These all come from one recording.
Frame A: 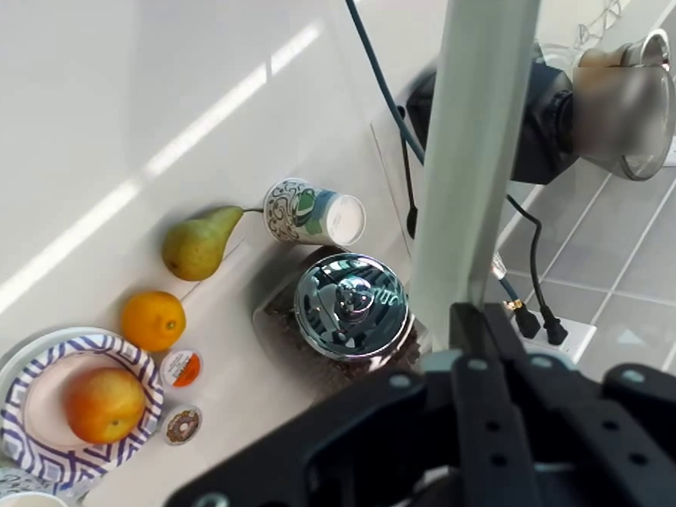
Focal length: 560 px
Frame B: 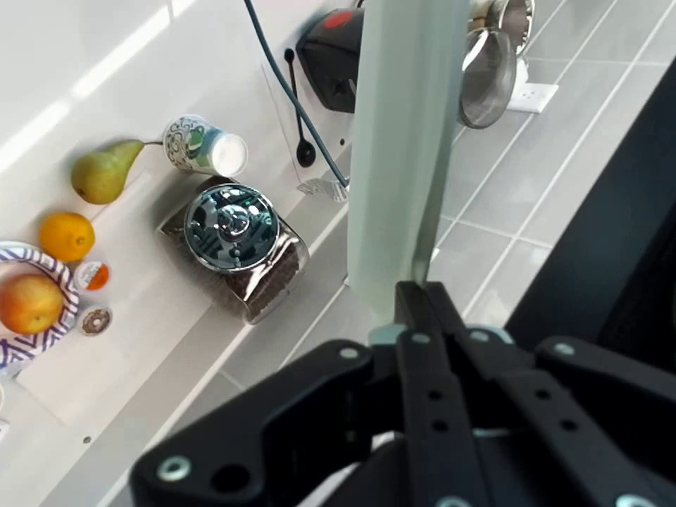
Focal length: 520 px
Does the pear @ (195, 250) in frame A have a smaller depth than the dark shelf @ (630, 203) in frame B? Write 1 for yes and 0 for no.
0
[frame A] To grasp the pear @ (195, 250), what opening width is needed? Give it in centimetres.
6.2 cm
